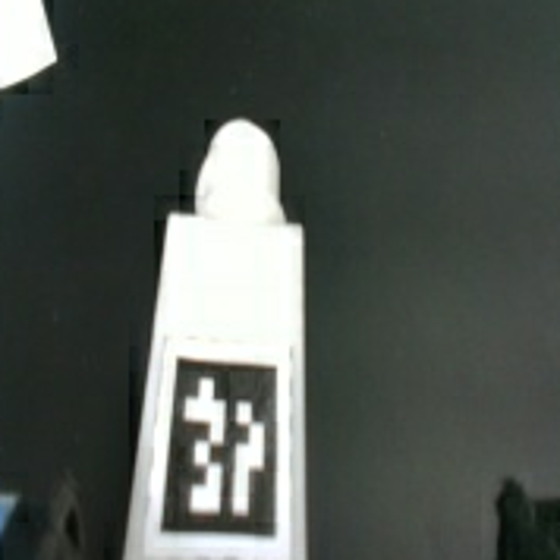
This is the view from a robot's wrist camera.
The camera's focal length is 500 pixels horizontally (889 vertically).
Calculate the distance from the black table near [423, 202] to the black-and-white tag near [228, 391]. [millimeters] 88 millimeters
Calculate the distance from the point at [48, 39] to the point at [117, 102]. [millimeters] 34 millimeters
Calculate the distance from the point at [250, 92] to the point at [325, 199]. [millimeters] 37 millimeters
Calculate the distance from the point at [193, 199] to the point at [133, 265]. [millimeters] 22 millimeters
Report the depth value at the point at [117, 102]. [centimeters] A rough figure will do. 17 centimeters
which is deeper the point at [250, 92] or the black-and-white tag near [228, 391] the point at [250, 92]
